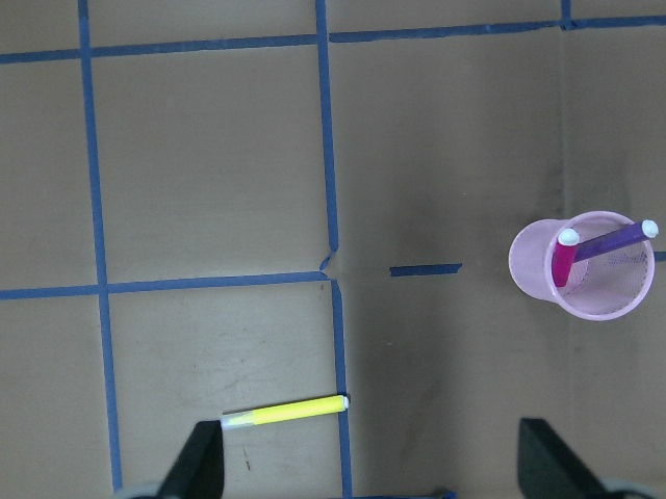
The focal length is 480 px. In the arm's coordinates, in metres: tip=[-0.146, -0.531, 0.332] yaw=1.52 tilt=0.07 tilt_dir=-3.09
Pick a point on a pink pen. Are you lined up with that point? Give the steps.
Pink pen: pixel (567, 239)
Where the gripper would land: (350, 295)
Gap right in the image ≈ 0.170 m
Gap up in the image ≈ 0.058 m
Image right, in the arm's axes = (cos(yaw), sin(yaw)) = (cos(1.52), sin(1.52)) = (0.051, 0.999)
Image up, in the arm's axes = (-sin(yaw), cos(yaw)) = (-0.999, 0.051)
Move = gap right · image right + gap up · image up = 0.170 · (0.051, 0.999) + 0.058 · (-0.999, 0.051) = (-0.049, 0.173) m
Target = tip + move = (-0.146, -0.531) + (-0.049, 0.173) = (-0.195, -0.358) m
Distance to move = √((-0.049)² + 0.173²) = 0.180 m
Lined up (within 0.02 m)? 0.180 ≥ 0.02, so no
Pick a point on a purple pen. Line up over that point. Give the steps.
Purple pen: pixel (641, 231)
Where the gripper would land: (350, 295)
Gap right in the image ≈ 0.225 m
Gap up in the image ≈ 0.064 m
Image right, in the arm's axes = (cos(yaw), sin(yaw)) = (cos(1.52), sin(1.52)) = (0.051, 0.999)
Image up, in the arm's axes = (-sin(yaw), cos(yaw)) = (-0.999, 0.051)
Move = gap right · image right + gap up · image up = 0.225 · (0.051, 0.999) + 0.064 · (-0.999, 0.051) = (-0.052, 0.228) m
Target = tip + move = (-0.146, -0.531) + (-0.052, 0.228) = (-0.198, -0.303) m
Distance to move = √((-0.052)² + 0.228²) = 0.234 m
Lined up already (within 0.02 m)? 0.234 ≥ 0.02, so no
